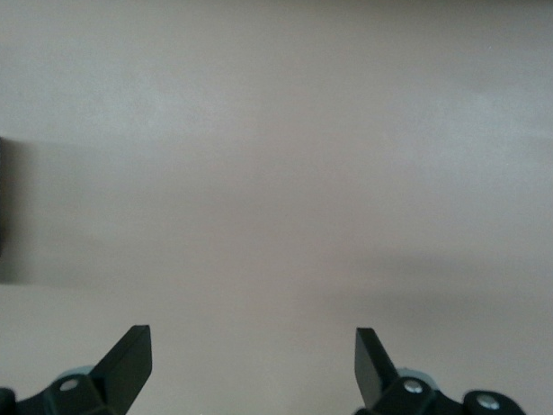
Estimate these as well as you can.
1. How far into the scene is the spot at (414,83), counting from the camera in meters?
Approx. 0.566 metres.
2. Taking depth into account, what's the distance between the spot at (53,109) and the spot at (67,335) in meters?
Approx. 0.399 metres.
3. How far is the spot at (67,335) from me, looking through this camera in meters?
Approx. 0.629 metres.
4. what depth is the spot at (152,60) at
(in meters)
Approx. 0.569 metres.
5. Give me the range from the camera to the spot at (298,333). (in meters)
Approx. 0.621 metres.
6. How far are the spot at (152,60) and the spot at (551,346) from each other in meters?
Approx. 0.855 metres.
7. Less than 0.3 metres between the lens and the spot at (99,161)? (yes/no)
No.
